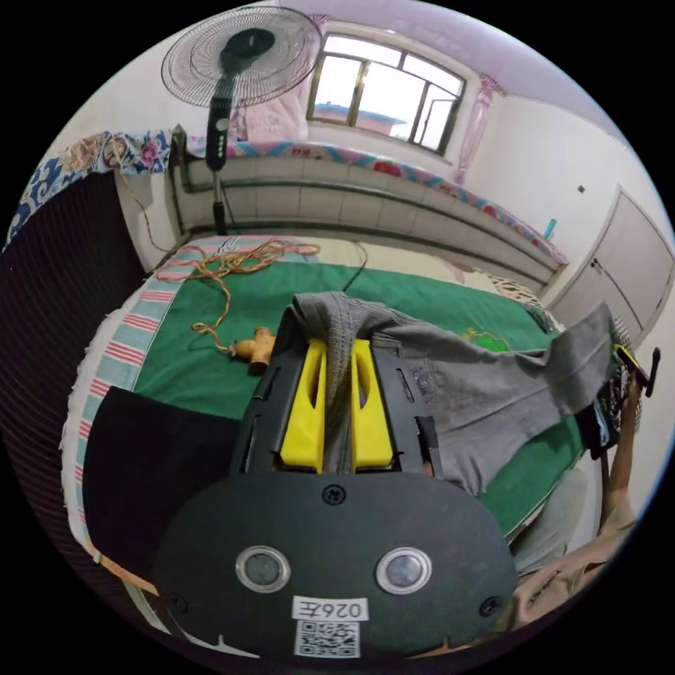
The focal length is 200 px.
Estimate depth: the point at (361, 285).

628 mm

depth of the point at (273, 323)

511 mm

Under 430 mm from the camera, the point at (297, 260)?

no

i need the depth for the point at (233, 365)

407 mm

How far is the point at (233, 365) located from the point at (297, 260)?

474 mm

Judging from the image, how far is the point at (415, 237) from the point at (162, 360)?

1644 mm

